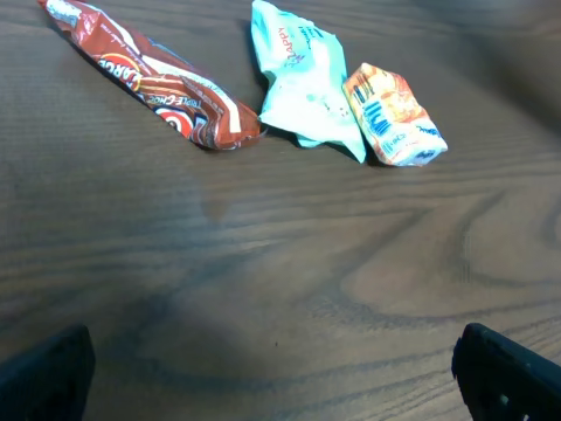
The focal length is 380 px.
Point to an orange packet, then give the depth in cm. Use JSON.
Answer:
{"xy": [393, 115], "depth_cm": 25.6}

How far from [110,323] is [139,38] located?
0.17 m

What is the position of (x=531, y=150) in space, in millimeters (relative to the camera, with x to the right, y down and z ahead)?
(229, -55, 350)

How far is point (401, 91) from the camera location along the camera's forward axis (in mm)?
265

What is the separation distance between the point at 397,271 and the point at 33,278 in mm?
200

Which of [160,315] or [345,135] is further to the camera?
[345,135]

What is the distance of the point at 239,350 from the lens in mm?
187

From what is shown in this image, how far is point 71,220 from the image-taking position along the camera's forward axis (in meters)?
0.19

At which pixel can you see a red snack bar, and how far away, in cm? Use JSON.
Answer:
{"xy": [147, 90], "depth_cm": 22.5}

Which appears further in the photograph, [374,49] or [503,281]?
[374,49]

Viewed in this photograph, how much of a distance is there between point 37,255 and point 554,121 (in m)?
0.46

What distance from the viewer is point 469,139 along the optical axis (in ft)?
1.08

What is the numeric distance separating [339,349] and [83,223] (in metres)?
0.15

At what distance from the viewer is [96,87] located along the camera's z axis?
234 mm

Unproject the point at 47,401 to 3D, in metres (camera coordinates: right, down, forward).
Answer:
(-0.052, 0.042, 0.082)

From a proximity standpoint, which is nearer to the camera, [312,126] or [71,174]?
[71,174]

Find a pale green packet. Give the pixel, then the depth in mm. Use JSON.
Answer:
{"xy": [303, 71], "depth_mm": 261}

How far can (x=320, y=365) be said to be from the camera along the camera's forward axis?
196 mm

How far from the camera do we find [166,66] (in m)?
0.23

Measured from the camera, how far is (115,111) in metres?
0.23
